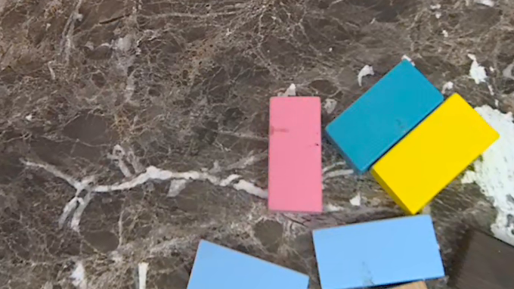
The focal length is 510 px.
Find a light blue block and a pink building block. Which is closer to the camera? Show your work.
Light blue block: at (383, 252), depth ≈ 25.7 cm
Pink building block: at (292, 110), depth ≈ 28.8 cm
Comparison: 25.7 < 28.8
Answer: light blue block
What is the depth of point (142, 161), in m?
0.312
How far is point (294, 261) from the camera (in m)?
0.278
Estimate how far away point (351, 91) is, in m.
0.300
